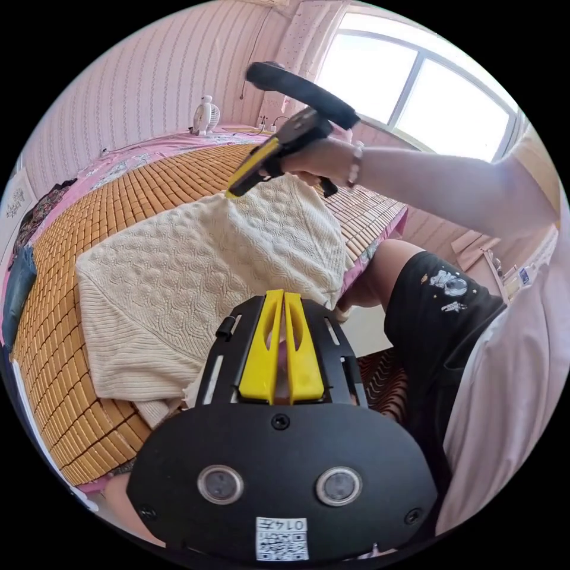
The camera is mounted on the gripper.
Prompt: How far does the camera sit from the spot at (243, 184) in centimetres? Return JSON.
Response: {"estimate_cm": 18.5}

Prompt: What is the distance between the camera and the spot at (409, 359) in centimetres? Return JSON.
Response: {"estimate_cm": 21.6}

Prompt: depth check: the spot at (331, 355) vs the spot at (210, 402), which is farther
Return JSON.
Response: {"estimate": "spot at (331, 355)"}

